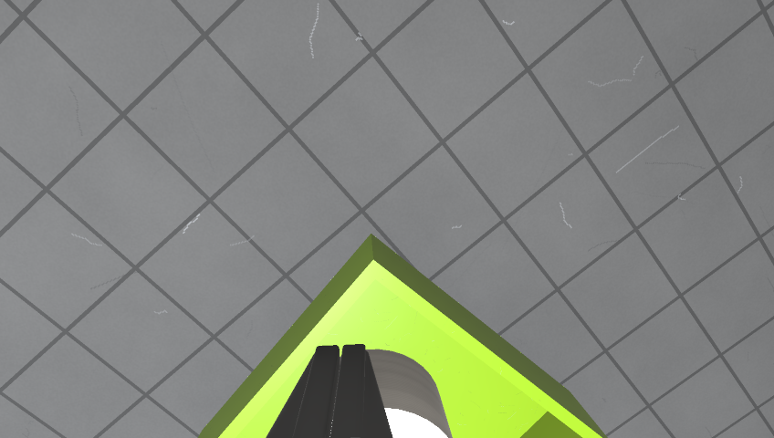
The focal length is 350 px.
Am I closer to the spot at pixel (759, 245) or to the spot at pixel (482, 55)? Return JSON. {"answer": "spot at pixel (482, 55)"}
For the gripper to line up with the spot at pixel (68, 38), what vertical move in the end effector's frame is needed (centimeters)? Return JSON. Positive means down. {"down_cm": -9}
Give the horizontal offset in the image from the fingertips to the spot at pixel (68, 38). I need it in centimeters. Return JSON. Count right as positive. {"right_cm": -7}
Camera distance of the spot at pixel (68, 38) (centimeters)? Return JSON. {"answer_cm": 10}
